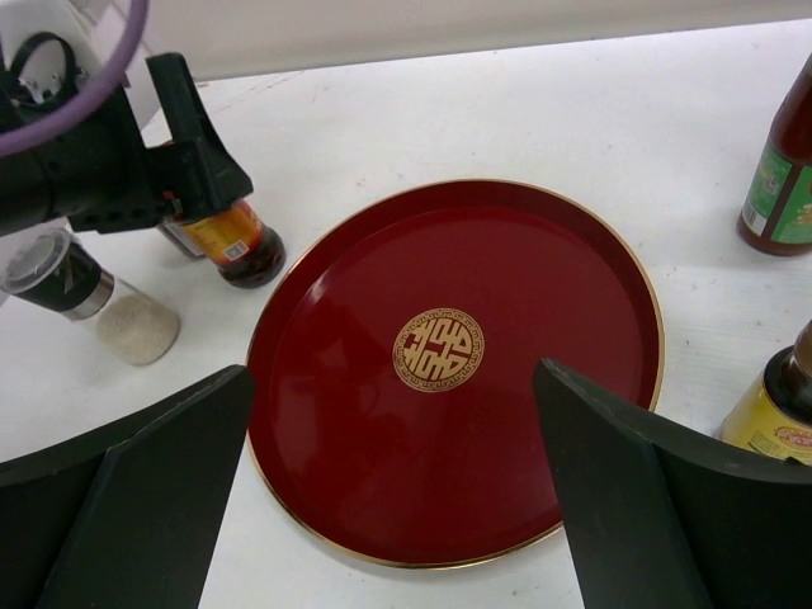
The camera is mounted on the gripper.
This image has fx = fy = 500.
Find the distance between the tray at pixel column 444, row 254 and the camera. Give it in meters. No need to be exact.
about 0.42 m

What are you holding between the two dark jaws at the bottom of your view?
Nothing, they're empty.

distance from camera to the yellow-labelled bottle at pixel column 774, row 406? Give it in meters. No need to be exact.
about 0.20 m

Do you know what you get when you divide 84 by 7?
84 divided by 7 is 12.

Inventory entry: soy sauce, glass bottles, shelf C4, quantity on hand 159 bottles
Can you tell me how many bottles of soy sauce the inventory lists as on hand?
The inventory lists 159 bottles of soy sauce on hand.

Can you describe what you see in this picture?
A round dark red tray with a gold emblem sits on a white surface, with bottles, a jar and a clear shaker around it, while another black gripper reaches in from the left.

